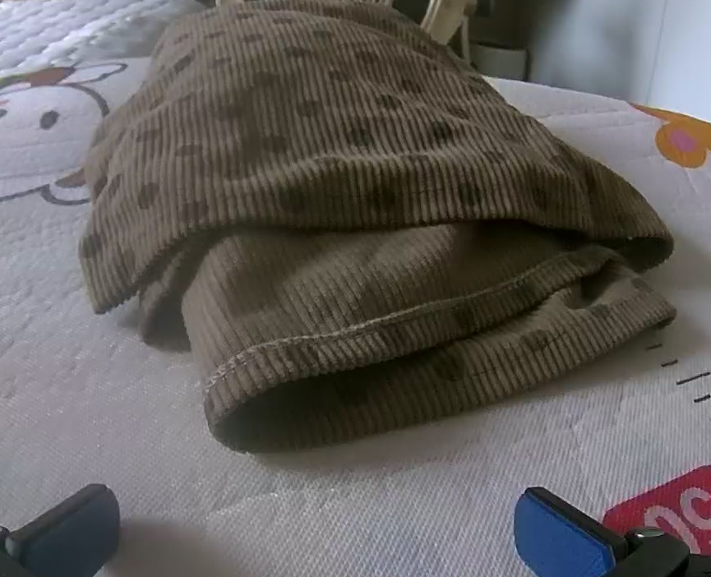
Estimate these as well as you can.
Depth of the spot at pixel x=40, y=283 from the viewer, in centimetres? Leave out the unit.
22.8
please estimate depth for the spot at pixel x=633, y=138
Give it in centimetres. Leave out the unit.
37.8
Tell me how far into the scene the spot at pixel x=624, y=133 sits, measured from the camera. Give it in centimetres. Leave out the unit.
38.2
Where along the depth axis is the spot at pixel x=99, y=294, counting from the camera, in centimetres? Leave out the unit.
19.8
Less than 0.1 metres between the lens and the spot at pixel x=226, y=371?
no
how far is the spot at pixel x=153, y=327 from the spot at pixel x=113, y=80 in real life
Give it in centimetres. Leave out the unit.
27.4
